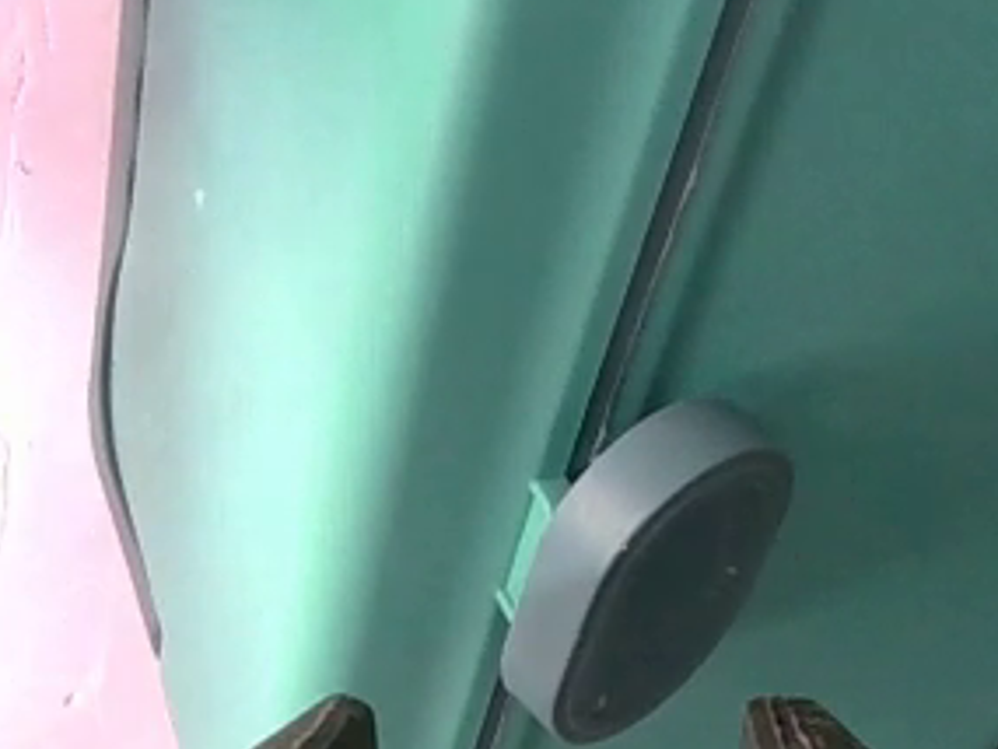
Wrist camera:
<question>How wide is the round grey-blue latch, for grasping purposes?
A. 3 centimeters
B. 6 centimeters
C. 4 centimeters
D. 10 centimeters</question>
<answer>C</answer>
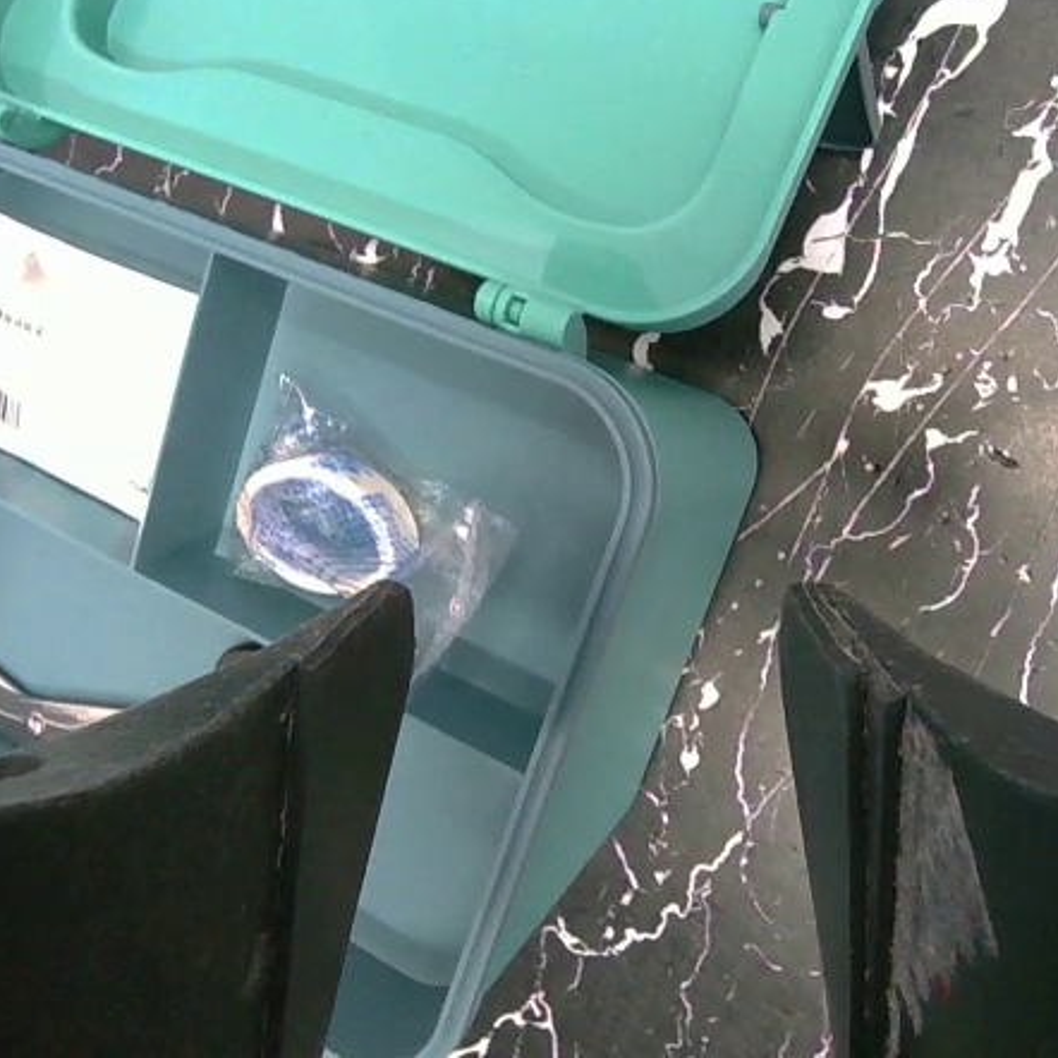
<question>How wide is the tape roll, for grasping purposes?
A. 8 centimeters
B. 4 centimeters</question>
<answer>B</answer>
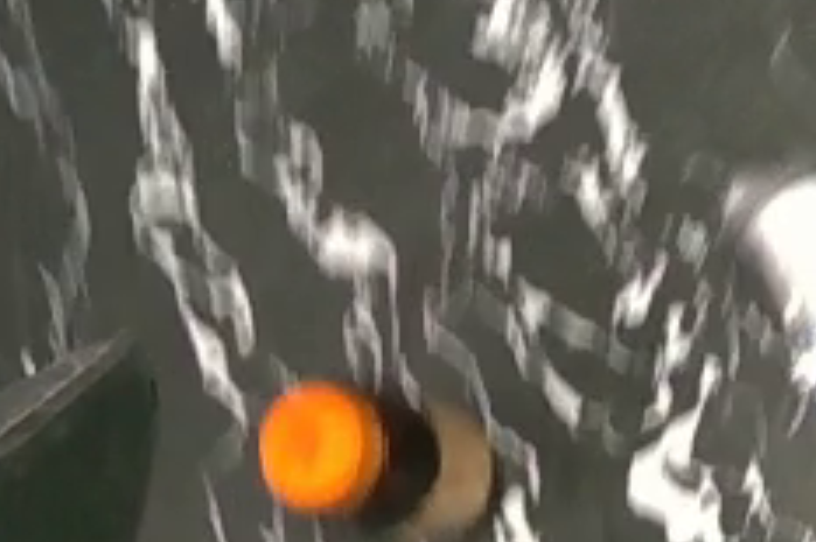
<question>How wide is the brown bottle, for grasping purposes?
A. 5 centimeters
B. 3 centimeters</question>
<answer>B</answer>
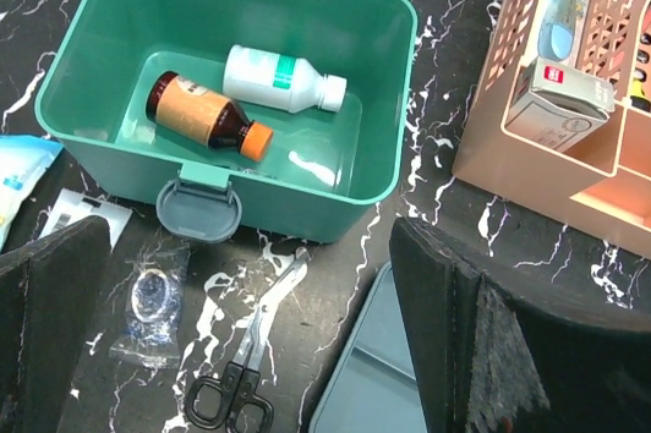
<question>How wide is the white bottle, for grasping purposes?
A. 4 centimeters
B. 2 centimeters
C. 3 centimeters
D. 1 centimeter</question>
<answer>A</answer>
